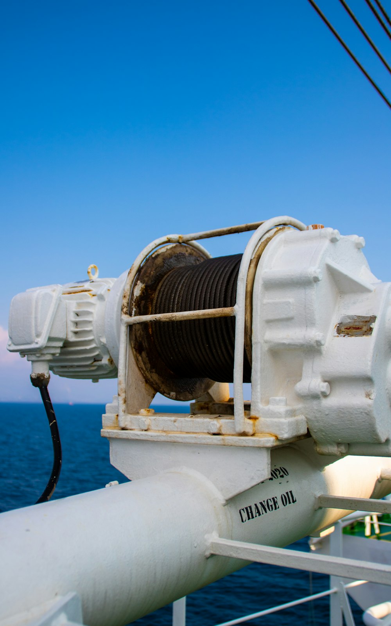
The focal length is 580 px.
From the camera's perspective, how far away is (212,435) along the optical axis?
3170 mm

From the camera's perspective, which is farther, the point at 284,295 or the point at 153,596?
the point at 284,295

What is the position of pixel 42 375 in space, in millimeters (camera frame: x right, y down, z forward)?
(-1083, 439, 4105)

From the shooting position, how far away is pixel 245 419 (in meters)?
3.05

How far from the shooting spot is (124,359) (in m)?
3.61

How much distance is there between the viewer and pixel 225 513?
305cm

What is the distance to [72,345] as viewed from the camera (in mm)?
4242

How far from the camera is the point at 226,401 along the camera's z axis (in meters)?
4.62

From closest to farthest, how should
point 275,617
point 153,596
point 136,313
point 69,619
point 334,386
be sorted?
point 69,619
point 153,596
point 334,386
point 136,313
point 275,617

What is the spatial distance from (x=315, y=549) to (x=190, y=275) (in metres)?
5.83

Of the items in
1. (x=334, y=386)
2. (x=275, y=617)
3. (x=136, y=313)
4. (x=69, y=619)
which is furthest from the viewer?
(x=275, y=617)

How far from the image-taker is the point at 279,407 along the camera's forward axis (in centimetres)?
306

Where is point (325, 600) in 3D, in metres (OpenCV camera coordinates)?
(4.25, 9.36, 18.95)

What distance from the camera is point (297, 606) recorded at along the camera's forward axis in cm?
1798

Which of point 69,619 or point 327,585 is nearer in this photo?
point 69,619

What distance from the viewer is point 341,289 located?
3.36 meters

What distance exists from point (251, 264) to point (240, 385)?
688 mm

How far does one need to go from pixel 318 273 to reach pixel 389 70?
207 cm

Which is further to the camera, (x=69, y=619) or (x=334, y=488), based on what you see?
(x=334, y=488)

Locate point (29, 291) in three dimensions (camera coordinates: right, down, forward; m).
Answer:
(-1.16, -0.15, 4.07)

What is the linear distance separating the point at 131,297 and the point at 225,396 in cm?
140

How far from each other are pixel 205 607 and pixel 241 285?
16096mm

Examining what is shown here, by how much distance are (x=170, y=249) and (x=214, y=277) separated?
60 cm
